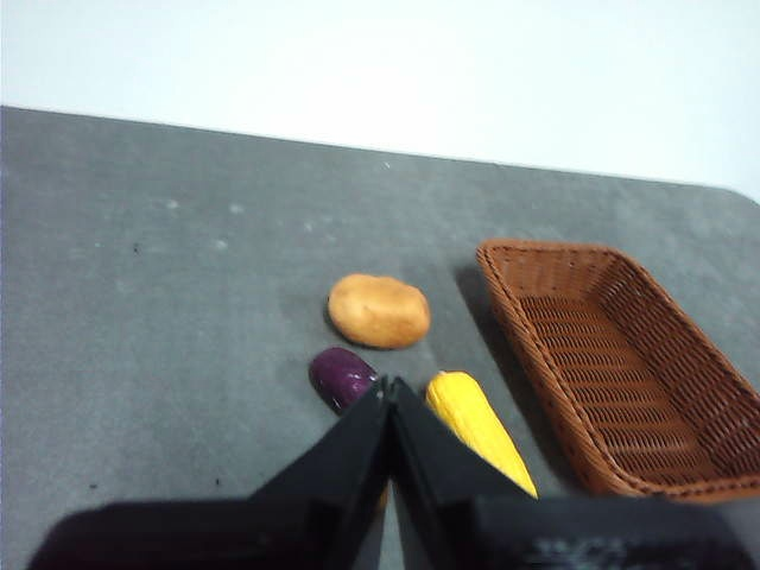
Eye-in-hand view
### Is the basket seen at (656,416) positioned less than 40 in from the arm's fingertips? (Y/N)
Y

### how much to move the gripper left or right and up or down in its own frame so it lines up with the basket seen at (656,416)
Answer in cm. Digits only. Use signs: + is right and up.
(23.6, -20.4)

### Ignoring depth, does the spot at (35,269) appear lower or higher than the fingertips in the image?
higher

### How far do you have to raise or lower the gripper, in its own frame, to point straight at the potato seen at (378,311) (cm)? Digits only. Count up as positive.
-10.4

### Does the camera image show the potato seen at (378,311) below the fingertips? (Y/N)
N

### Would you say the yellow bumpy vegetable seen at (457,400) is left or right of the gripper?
right

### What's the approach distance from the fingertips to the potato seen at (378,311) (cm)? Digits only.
29.5

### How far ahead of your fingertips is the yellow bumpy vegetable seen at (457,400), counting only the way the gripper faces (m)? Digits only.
0.233

